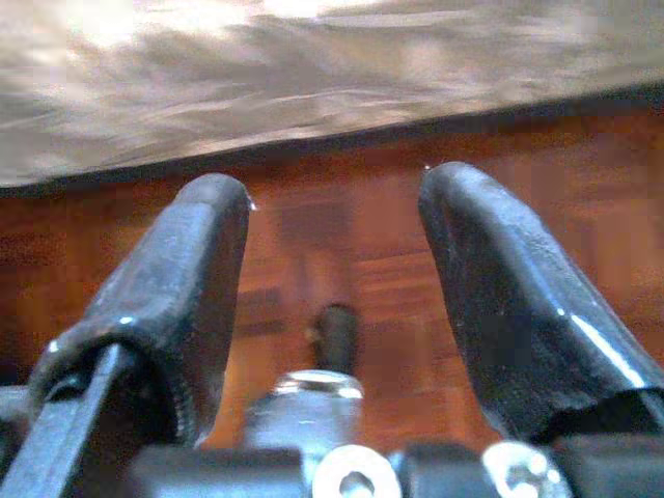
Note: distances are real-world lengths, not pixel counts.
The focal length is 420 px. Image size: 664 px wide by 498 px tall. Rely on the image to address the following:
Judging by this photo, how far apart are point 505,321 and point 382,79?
391 millimetres

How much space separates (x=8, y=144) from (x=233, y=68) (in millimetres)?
239

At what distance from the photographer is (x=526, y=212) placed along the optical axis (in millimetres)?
70

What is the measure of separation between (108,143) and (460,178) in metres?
0.443

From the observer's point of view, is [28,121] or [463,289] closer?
[463,289]

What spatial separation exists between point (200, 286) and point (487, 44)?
414 millimetres

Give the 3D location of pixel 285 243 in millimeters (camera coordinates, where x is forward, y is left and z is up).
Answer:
(697, 73, 0)

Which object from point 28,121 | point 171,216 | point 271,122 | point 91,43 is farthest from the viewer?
point 271,122

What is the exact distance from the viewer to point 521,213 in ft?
0.226

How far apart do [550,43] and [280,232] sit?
1.496ft

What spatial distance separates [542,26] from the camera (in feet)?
1.229

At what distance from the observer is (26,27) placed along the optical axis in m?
0.301

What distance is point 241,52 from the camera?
33.9 centimetres

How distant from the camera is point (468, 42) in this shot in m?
0.378

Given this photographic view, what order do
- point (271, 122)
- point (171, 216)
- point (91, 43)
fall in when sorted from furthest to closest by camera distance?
point (271, 122) → point (91, 43) → point (171, 216)

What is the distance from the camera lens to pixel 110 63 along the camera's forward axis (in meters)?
0.324

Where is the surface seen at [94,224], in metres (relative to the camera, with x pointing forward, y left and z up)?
(0.791, 0.447, 0.035)

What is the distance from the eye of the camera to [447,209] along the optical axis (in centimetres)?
8.5

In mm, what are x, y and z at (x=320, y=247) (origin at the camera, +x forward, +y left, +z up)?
(693, 15, -7)

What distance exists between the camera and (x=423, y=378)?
0.684 meters

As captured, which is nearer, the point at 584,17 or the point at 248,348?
the point at 584,17

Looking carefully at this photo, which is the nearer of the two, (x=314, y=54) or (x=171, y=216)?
(x=171, y=216)

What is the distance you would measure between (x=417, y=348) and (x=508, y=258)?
0.654 meters
